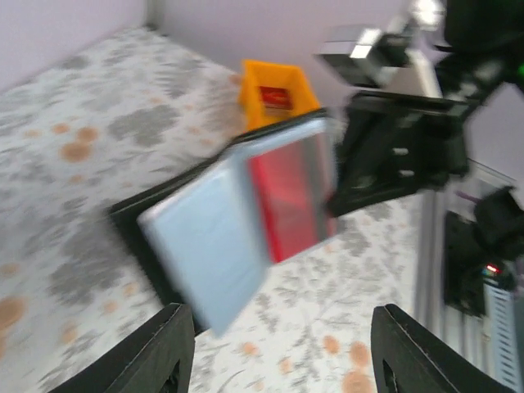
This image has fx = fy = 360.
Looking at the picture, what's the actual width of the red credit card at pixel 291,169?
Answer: The span of the red credit card at pixel 291,169 from edge to edge is 0.055 meters.
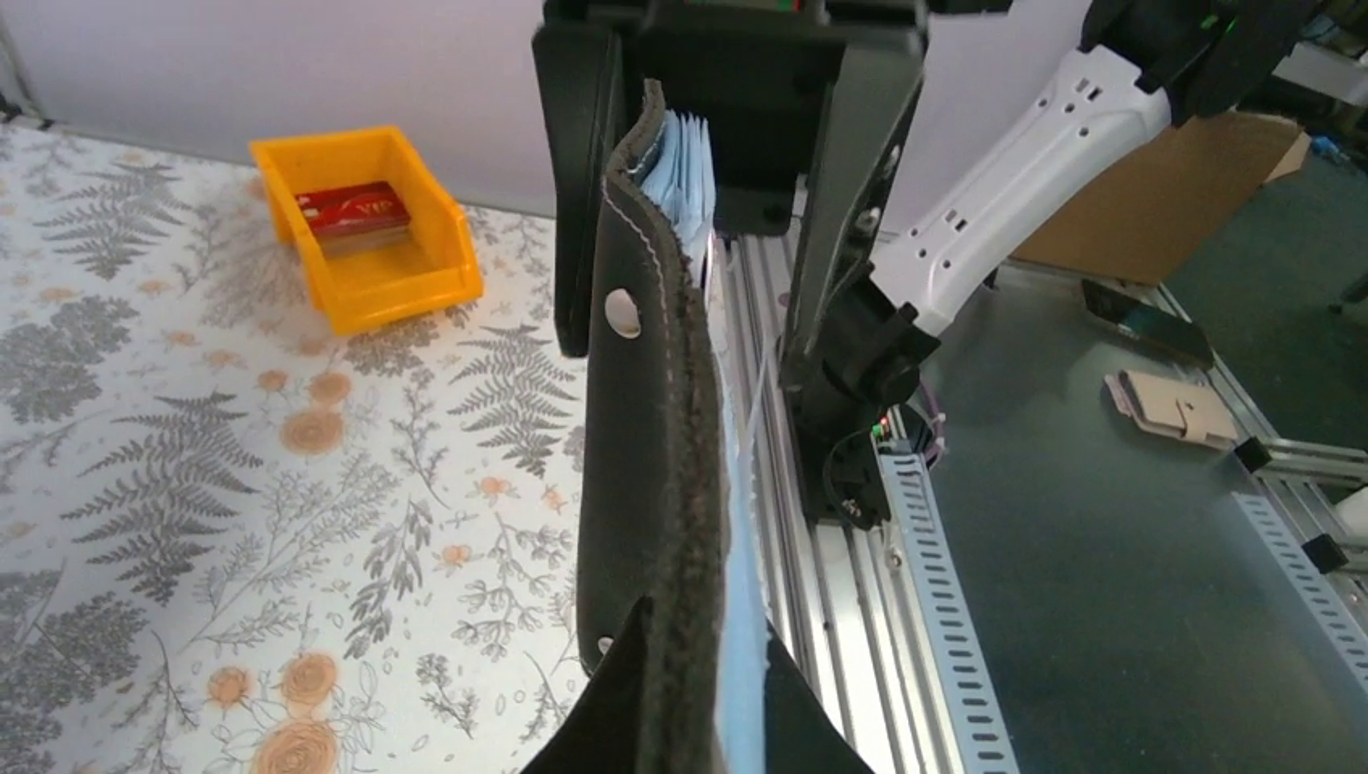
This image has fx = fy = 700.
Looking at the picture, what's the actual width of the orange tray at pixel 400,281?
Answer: The span of the orange tray at pixel 400,281 from edge to edge is 0.124 meters.
